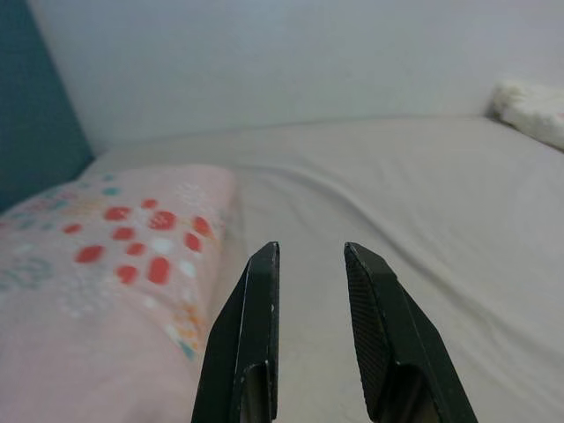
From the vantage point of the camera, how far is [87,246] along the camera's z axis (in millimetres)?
398

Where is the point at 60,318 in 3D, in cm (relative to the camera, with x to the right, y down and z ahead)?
(-19.4, 9.9, 32.0)

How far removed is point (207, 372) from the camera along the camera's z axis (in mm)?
67

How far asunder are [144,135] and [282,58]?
15.04 inches

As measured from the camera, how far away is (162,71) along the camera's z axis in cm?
81.2

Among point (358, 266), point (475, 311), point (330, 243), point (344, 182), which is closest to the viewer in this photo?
point (358, 266)

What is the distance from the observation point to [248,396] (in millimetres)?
66

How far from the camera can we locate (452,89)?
89.6cm

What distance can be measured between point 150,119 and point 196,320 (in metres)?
0.624

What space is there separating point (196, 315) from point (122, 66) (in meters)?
0.651

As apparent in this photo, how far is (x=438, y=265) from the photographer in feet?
1.599

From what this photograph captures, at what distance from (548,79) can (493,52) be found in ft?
0.603

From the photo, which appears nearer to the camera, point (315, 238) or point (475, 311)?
point (475, 311)

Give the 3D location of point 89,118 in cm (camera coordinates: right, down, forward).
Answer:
(-44.5, -21.1, 84.3)

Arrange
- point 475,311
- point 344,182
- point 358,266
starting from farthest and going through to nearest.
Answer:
point 344,182, point 475,311, point 358,266

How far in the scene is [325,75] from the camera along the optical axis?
84.9cm

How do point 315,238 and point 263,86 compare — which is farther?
point 263,86

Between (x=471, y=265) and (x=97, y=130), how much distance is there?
83.7 centimetres

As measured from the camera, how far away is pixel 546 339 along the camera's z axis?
0.390 m

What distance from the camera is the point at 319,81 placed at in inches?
33.67

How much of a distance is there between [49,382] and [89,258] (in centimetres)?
13.4

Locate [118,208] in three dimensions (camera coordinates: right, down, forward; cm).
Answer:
(-20.7, 0.0, 46.5)

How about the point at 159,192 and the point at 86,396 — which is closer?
the point at 86,396
